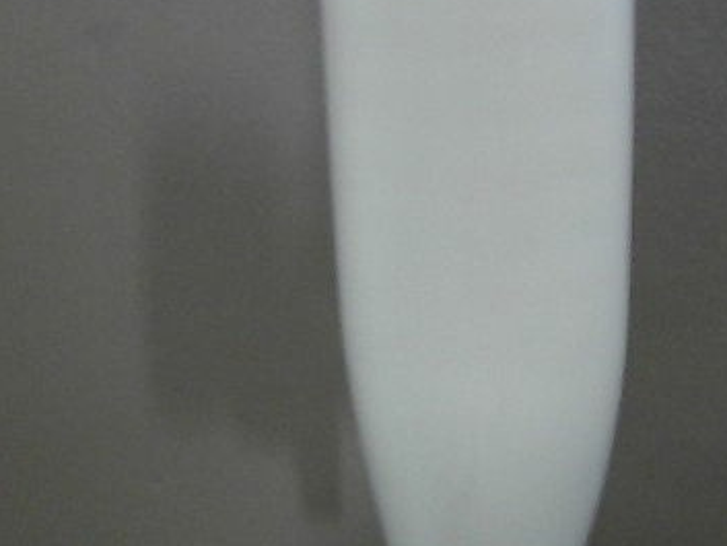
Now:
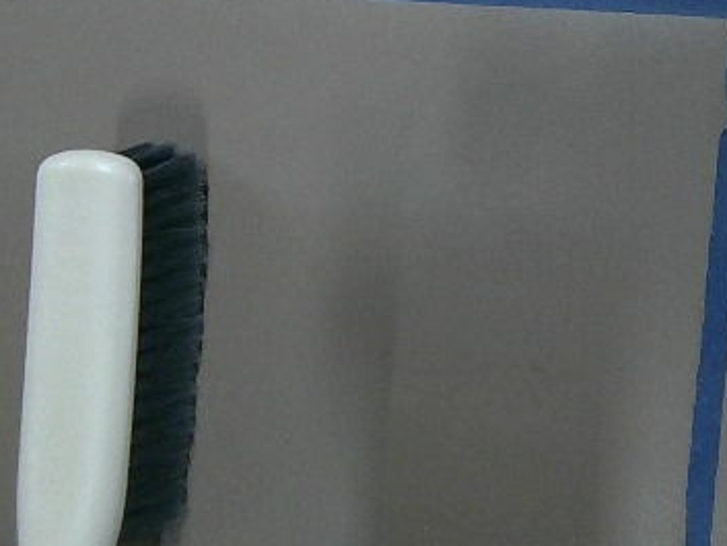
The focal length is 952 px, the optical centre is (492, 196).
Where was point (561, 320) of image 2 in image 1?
out of view
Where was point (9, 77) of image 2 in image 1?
out of view
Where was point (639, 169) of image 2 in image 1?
out of view
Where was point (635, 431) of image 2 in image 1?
out of view
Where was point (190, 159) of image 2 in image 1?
out of view
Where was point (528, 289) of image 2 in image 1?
out of view
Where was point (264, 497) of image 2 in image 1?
out of view
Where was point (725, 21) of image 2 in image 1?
out of view
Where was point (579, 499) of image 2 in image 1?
out of view
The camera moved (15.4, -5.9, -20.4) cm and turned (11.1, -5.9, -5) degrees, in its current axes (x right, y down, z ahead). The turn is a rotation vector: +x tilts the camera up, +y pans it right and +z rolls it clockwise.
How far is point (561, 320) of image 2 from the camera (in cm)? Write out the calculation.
Match in image 1: out of view, so can't triangulate
Depth ≈ 35.0 cm
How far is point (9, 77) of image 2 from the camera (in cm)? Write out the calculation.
Match in image 1: out of view, so can't triangulate
Depth ≈ 39.6 cm
